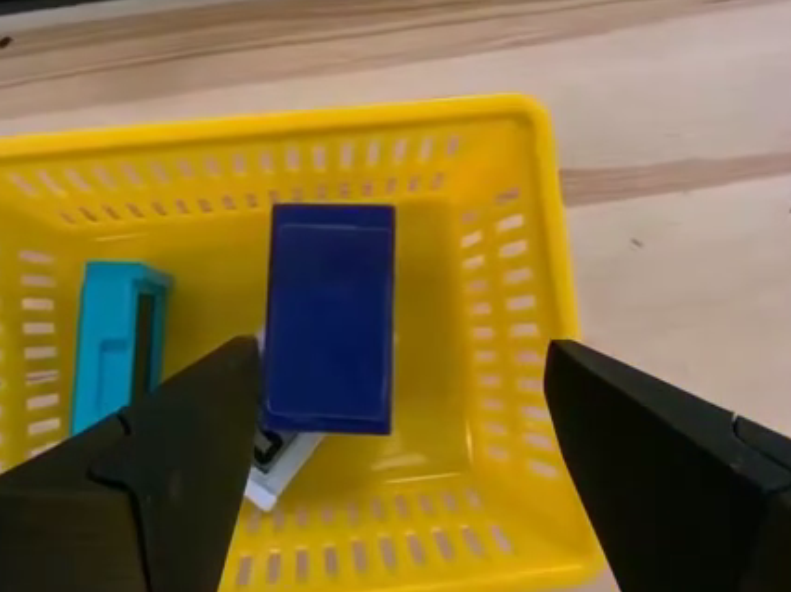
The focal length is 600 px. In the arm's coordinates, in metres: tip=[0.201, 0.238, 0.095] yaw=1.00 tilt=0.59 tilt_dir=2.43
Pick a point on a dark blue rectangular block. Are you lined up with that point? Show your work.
Dark blue rectangular block: pixel (329, 318)
Spot straight below the gripper: (372, 386)
Offset right in the picture ≈ -0.011 m
Offset up in the picture ≈ 0.018 m
Picture right, in the arm's axes = (cos(yaw), sin(yaw)) = (cos(1.00), sin(1.00)) = (0.540, 0.841)
Picture up, in the arm's axes = (-sin(yaw), cos(yaw)) = (-0.841, 0.540)
Move = offset right × picture right + offset up × picture up = -0.011 × (0.540, 0.841) + 0.018 × (-0.841, 0.540) = (-0.021, 0.000) m
Target = tip + move = (0.201, 0.238) + (-0.021, 0.000) = (0.180, 0.238) m
Distance to move = √((-0.021)² + 0.000²) = 0.021 m
Lined up (within 0.02 m)? 0.021 ≥ 0.02, so no
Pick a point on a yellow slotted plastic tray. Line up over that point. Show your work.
Yellow slotted plastic tray: pixel (511, 303)
Spot straight below the gripper: (372, 386)
Offset right in the picture ≈ 0.038 m
Offset up in the picture ≈ 0.023 m
Picture right, in the arm's axes = (cos(yaw), sin(yaw)) = (cos(1.00), sin(1.00)) = (0.540, 0.841)
Picture up, in the arm's axes = (-sin(yaw), cos(yaw)) = (-0.841, 0.540)
Move = offset right × picture right + offset up × picture up = 0.038 × (0.540, 0.841) + 0.023 × (-0.841, 0.540) = (0.001, 0.044) m
Target = tip + move = (0.201, 0.238) + (0.001, 0.044) = (0.202, 0.282) m
Distance to move = √(0.001² + 0.044²) = 0.044 m
Lined up before moving (within 0.02 m)? 0.044 ≥ 0.02, so no
